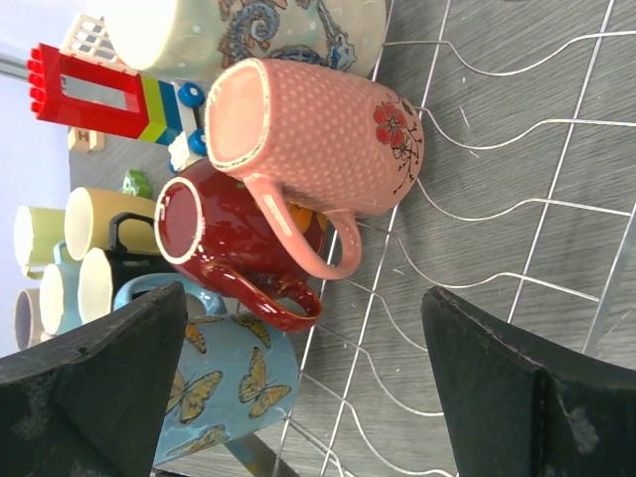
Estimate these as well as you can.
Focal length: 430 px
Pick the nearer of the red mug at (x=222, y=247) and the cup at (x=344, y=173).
Between the red mug at (x=222, y=247) and the cup at (x=344, y=173), the one that comes first in depth is the cup.
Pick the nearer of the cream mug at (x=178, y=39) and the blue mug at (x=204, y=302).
Between the cream mug at (x=178, y=39) and the blue mug at (x=204, y=302), the one that comes first in depth is the cream mug.
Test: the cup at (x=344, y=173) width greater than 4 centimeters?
Yes.
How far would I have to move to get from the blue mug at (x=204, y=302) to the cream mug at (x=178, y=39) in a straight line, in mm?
The distance separating the blue mug at (x=204, y=302) and the cream mug at (x=178, y=39) is roughly 211 millimeters.
